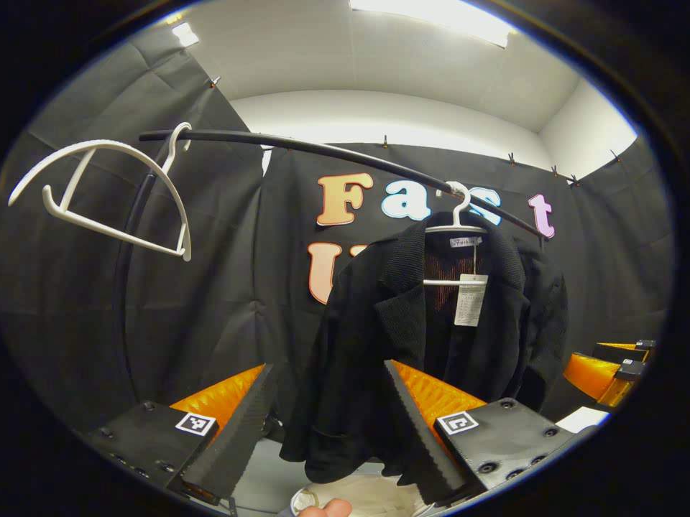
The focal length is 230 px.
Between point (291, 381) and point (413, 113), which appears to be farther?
point (413, 113)

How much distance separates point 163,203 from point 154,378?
644mm

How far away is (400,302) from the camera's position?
316mm

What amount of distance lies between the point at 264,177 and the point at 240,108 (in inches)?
45.02

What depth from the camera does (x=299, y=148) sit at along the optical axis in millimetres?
272

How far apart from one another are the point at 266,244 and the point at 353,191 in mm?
502

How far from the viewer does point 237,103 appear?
4.836ft

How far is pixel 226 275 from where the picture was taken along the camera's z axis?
2.882 feet

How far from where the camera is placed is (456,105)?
1.556m

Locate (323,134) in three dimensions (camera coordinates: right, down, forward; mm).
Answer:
(-121, -906, 1274)

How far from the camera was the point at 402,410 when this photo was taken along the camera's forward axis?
0.087 meters

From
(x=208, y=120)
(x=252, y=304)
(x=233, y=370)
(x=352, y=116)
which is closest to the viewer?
(x=208, y=120)

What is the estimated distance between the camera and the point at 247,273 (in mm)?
975

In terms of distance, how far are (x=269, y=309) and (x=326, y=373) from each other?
29.00 inches

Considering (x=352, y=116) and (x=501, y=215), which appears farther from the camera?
(x=352, y=116)

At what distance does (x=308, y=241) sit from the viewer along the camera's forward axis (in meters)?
1.029

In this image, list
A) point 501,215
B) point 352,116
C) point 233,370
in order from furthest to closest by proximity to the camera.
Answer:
point 352,116 > point 233,370 > point 501,215

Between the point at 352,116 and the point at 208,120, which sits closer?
the point at 208,120

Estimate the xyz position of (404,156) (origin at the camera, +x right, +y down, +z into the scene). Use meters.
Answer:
(0.311, -0.591, 1.040)

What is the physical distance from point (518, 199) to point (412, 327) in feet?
3.577

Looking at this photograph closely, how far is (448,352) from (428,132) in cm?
187.4

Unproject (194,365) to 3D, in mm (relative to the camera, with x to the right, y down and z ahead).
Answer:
(-558, 459, 637)

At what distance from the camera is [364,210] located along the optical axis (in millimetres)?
991
